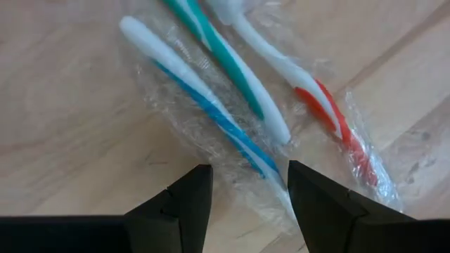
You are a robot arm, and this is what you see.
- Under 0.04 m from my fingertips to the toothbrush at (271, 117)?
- yes
